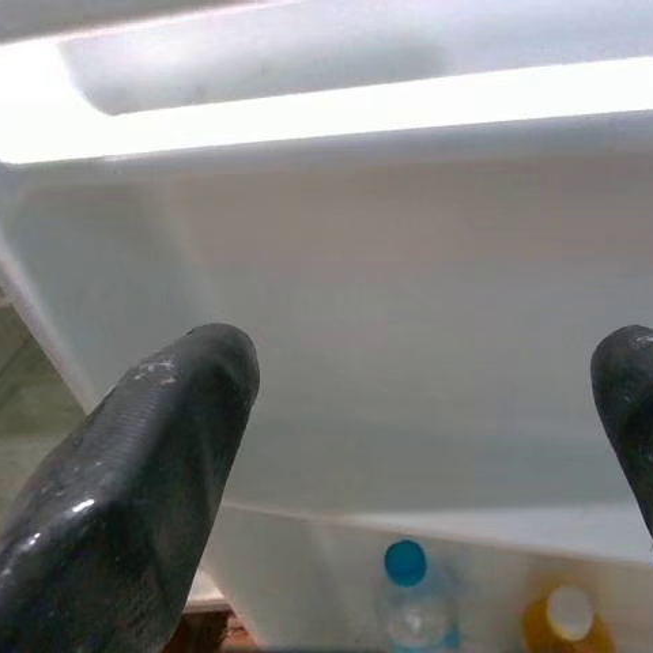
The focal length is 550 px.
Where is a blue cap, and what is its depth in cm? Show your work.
Position in the image: (404, 557)
Opposite edges: (385, 563), (426, 563)
Span in pixels = 426 − 385 = 41 px
Physical span ≈ 3.0 cm
Distance = focal length × physical span ÷ span in pixels = 550 × 3.0 ÷ 41 = 40.2 cm
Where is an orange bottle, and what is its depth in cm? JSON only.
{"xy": [561, 625], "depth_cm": 37.3}
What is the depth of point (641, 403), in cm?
8.4
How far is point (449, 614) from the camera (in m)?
0.434
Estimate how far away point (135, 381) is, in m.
0.072
